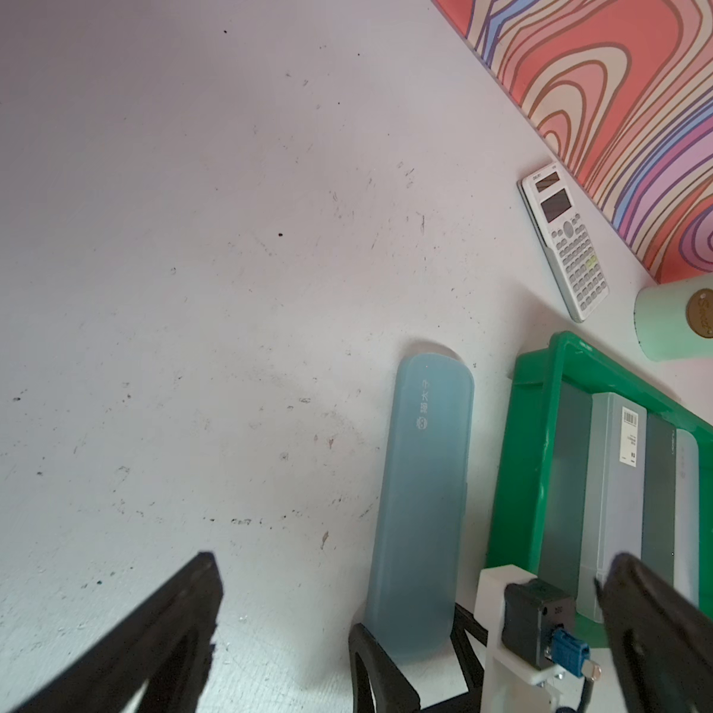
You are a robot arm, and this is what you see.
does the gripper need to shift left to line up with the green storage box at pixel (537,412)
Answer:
no
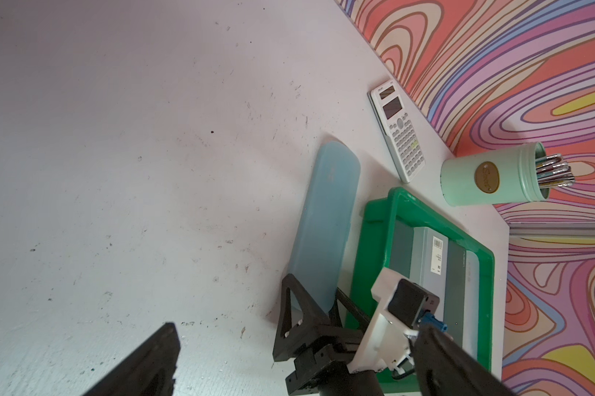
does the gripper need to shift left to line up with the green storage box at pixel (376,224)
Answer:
no
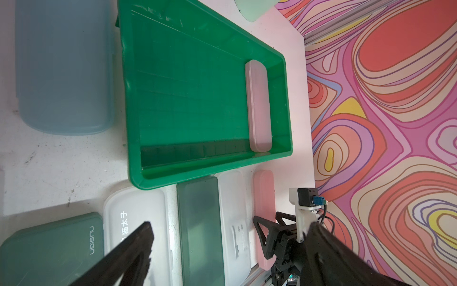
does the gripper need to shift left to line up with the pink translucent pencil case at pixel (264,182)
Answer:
no
